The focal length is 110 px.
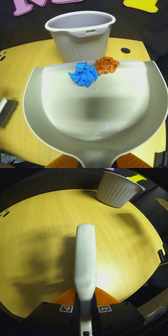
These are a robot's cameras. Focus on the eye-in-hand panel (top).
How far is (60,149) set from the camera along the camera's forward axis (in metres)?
0.100

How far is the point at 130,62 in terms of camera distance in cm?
17.8

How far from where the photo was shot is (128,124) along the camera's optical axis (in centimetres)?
13.8

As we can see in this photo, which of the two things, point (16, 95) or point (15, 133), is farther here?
point (16, 95)

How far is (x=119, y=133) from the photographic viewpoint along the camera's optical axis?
0.133 meters

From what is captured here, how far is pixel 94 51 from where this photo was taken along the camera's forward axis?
341 mm

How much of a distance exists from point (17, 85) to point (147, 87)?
576 mm

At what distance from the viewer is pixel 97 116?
155mm

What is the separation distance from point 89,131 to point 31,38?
777 millimetres

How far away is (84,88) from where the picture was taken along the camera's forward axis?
181 millimetres

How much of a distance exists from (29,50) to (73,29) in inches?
21.91

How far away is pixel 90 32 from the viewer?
24.7cm

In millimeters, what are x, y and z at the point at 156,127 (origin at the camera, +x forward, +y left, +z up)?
(96, -86, -56)

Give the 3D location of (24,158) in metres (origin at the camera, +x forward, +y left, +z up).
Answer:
(0.296, 0.269, -0.335)

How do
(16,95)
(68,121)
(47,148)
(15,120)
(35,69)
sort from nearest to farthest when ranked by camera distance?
1. (68,121)
2. (35,69)
3. (47,148)
4. (15,120)
5. (16,95)

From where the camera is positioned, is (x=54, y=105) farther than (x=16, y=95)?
No

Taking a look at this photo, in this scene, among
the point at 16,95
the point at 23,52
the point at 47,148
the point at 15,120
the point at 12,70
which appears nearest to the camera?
the point at 47,148

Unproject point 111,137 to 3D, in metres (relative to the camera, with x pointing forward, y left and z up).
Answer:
(0.131, -0.038, -0.086)

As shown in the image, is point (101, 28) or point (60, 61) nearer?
point (101, 28)

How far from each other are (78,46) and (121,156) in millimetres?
321

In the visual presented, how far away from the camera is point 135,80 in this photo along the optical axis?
16.7cm

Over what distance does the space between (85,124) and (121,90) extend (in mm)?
84

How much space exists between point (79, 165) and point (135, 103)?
130 mm
